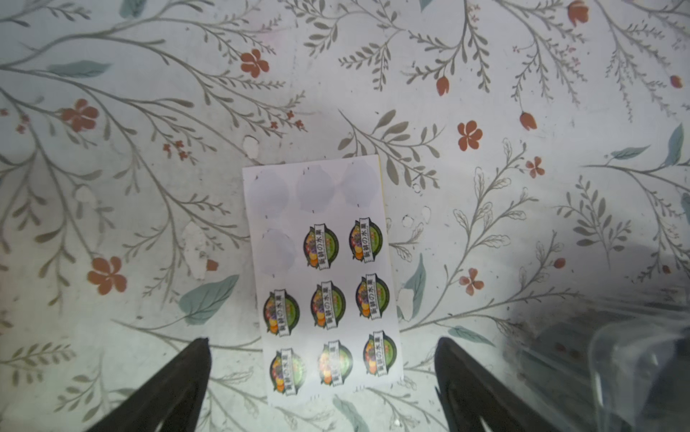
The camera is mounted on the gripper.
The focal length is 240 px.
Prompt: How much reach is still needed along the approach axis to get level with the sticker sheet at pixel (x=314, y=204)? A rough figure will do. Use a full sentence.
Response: Along where the gripper points, the separation between its tips and the sticker sheet at pixel (x=314, y=204) is 6 cm.

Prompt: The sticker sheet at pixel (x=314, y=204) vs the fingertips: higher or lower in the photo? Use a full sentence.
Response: In the photo, the sticker sheet at pixel (x=314, y=204) appears higher than the fingertips.

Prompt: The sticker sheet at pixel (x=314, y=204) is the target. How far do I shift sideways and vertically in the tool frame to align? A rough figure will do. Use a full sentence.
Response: The sideways and vertical offset from the gripper's axis to the sticker sheet at pixel (x=314, y=204) is 1 cm left and 3 cm up.

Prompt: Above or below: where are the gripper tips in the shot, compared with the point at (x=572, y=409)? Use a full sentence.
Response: In the shot, the gripper tips are above the point at (x=572, y=409).

